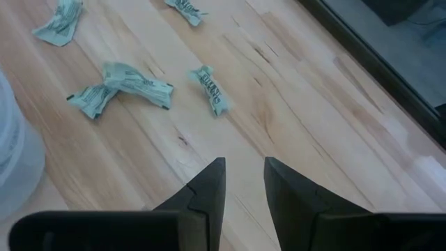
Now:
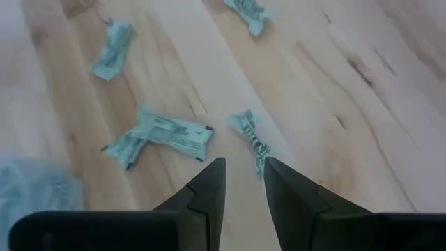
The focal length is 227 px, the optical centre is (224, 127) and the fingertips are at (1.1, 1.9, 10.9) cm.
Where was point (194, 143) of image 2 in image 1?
[161, 92]
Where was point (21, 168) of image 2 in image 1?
out of view
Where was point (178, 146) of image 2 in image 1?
[150, 93]
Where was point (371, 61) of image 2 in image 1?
[265, 49]
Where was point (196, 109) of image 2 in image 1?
[154, 71]
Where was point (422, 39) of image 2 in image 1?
[287, 41]
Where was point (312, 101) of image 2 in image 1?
[238, 68]
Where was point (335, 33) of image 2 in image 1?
[243, 32]
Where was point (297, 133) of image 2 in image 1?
[233, 86]
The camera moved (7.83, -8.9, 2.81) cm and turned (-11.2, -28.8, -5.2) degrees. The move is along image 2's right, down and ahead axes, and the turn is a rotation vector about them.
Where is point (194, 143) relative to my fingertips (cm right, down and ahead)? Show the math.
In image 1: (161, 92)
Lens distortion: small
Without the rotation = (161, 92) rotated by (11.2, 28.8, 5.2) degrees = (283, 44)
Shift in y = 44 - 143 = -99 px
Pixels from centre = 44 - 127 = -83 px
Depth = (focal length * move down - pixels from centre * move ahead) / shift = (227 * (-8.9) - (-83) * 2.81) / (-99) = (-2020.3 - (-233.23)) / (-99) = -1787.07 / (-99) = 18.1 cm
Right of the camera = (x - centre x) * depth / focal length = (194 - 224) * 18.1 / 227 = -2.4 cm
Down from the camera = (y - centre y) * depth / focal length = (143 - 127) * 18.1 / 227 = 1.3 cm
From the fingertips = (right, down, depth) - fingertips = (-2.4, 1.3, 18.1) - (1.1, 1.9, 10.9) = (-3.5, -0.6, 7.2) cm
Would closing now pinch that exact spot? no
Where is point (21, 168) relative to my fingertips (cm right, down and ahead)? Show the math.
In image 1: out of view, so can't triangulate
Depth: about 17.0 cm
Right of the camera: about -15.4 cm
Down from the camera: about 3.1 cm
From the fingertips = (right, down, depth) - fingertips = (-15.4, 3.1, 17.0) - (1.1, 1.9, 10.9) = (-16.5, 1.2, 6.1) cm
Would closing now pinch that exact spot? no
